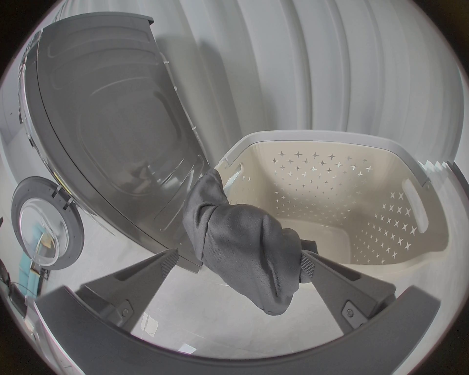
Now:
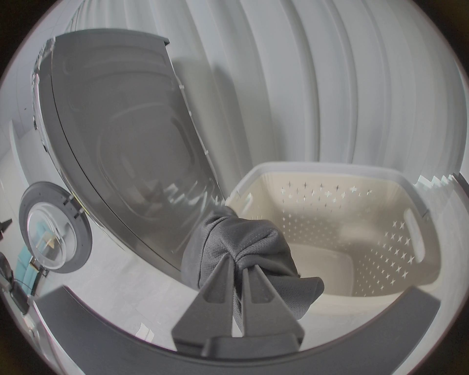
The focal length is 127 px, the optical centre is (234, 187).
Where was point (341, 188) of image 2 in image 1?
[336, 157]
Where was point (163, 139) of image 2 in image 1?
[147, 112]
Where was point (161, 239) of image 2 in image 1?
[148, 218]
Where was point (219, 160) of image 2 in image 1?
[208, 137]
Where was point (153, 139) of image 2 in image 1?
[136, 112]
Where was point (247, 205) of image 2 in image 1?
[236, 175]
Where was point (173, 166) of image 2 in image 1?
[158, 140]
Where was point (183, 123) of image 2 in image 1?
[167, 97]
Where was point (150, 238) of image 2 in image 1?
[136, 216]
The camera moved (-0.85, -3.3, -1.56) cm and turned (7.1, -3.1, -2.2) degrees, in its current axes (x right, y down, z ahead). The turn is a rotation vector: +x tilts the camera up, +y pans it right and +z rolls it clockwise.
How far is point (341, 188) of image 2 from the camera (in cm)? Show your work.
Match in image 1: (336, 157)
Lens distortion: too large to triangulate
Estimated depth: about 24.9 cm
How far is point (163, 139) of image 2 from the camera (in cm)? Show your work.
Match in image 1: (147, 112)
Lens distortion: too large to triangulate
Estimated depth: about 29.4 cm
